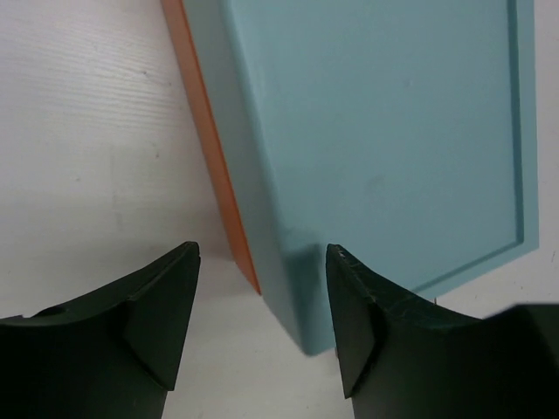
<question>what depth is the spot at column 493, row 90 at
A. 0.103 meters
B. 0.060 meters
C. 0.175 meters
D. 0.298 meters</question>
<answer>C</answer>
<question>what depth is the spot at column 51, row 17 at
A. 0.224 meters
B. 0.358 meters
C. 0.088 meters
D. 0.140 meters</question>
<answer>A</answer>
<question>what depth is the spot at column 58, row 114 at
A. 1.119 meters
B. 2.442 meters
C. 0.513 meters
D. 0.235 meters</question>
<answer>D</answer>
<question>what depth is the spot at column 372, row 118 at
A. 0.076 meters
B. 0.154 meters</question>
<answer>B</answer>
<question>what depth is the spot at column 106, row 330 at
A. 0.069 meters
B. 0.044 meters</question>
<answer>A</answer>
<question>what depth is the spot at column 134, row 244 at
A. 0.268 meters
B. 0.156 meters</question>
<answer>A</answer>
